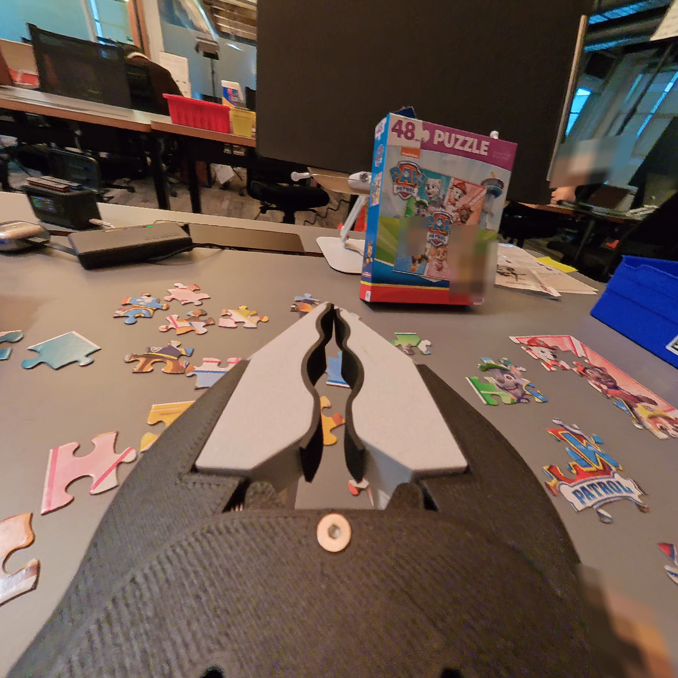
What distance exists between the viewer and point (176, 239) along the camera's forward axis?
1.284 ft

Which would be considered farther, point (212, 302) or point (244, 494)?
point (212, 302)

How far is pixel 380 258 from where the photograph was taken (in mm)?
359

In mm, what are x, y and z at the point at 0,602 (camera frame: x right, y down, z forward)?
(-146, 114, 123)

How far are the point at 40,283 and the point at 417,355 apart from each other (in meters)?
0.417

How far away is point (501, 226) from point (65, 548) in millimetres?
3060

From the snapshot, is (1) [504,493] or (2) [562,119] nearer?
(1) [504,493]

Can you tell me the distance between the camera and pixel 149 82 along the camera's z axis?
2373 mm

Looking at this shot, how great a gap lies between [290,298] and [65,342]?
221mm

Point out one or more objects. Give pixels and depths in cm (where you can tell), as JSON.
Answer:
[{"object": "upright puzzle box", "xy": [436, 216]}, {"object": "dark panel", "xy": [403, 73], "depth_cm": 36.5}, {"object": "grey table", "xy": [256, 279], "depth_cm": 39.9}]

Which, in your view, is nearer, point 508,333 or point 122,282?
point 122,282

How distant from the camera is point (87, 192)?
41.6 centimetres

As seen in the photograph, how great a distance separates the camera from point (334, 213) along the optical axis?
3.533 metres

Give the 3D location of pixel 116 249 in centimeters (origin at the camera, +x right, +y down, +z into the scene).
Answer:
(-27.4, -11.1, 35.0)

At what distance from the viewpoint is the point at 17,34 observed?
350.0cm

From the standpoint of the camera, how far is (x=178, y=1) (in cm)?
400.1

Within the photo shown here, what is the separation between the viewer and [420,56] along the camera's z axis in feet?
1.198

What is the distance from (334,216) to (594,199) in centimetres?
464.4
